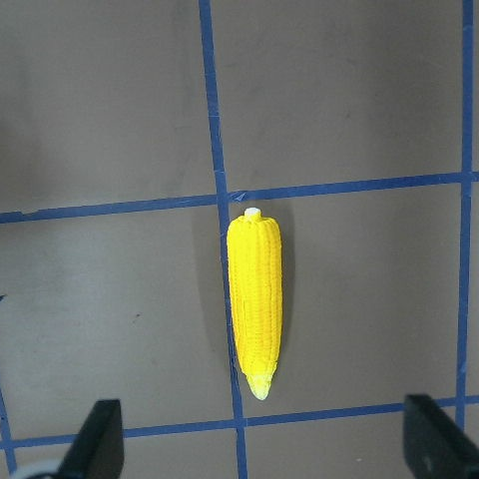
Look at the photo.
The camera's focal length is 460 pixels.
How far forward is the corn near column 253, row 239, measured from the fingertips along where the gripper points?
approx. 0.247 m
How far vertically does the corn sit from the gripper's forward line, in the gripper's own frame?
0.034 m up
